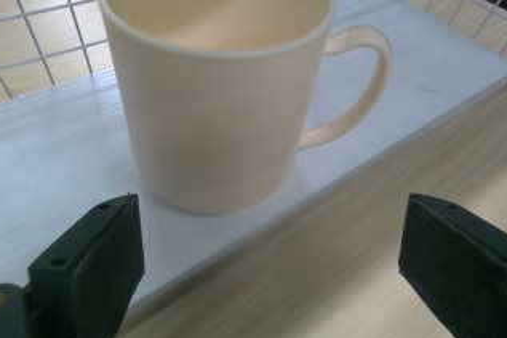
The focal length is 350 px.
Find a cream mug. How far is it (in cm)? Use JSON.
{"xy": [216, 60], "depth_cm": 10.1}
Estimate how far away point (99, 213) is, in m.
0.086
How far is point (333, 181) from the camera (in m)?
0.194
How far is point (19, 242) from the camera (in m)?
0.158
